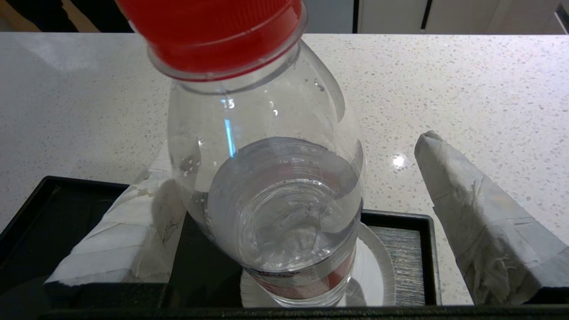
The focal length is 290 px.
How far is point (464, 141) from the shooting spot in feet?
0.843

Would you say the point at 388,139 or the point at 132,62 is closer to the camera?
the point at 388,139

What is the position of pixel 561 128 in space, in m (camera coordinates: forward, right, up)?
(0.251, 0.251, 0.033)

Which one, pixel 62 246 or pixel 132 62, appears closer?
pixel 62 246

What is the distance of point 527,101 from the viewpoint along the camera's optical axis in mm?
273

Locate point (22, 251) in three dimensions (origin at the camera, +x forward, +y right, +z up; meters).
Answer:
(0.252, -0.232, -0.078)

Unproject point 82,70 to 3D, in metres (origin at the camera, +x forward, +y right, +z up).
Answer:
(0.408, -0.291, 0.136)

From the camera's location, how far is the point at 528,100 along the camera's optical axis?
0.274m

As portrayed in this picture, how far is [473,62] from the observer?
1.026 ft

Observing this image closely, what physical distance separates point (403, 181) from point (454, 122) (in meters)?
0.087

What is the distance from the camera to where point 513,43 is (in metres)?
0.323

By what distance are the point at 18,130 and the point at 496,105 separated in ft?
1.765

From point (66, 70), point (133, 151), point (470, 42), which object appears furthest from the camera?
point (66, 70)

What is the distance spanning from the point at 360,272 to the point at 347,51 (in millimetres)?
262

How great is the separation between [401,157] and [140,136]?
0.271 meters

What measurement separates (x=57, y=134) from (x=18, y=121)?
0.234ft

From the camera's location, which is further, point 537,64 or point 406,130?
point 537,64

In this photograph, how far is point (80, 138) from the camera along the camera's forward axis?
0.325m

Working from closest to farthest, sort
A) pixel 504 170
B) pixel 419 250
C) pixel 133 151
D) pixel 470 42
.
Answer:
1. pixel 419 250
2. pixel 504 170
3. pixel 133 151
4. pixel 470 42

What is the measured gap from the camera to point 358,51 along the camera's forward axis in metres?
0.344

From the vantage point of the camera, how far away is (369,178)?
0.248m

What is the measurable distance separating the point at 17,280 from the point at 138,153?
0.142 m

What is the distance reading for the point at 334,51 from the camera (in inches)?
13.76
